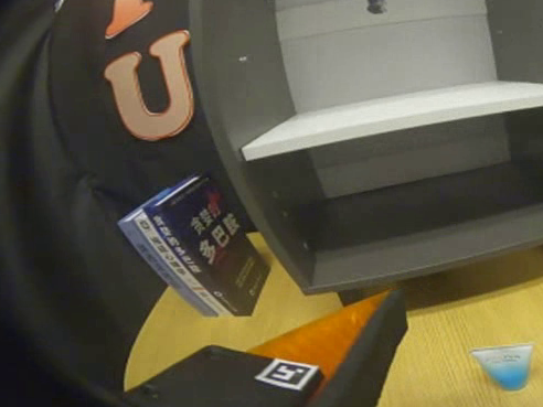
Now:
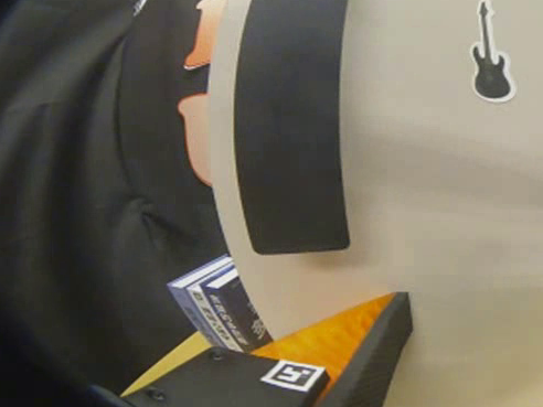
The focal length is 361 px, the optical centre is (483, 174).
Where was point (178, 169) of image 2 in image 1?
[114, 134]
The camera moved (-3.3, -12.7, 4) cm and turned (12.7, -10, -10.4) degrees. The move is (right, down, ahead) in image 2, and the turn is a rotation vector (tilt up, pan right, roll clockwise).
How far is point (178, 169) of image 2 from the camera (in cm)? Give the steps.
Match in image 1: (114, 134)
Lens distortion: too large to triangulate
Depth ≈ 72.8 cm
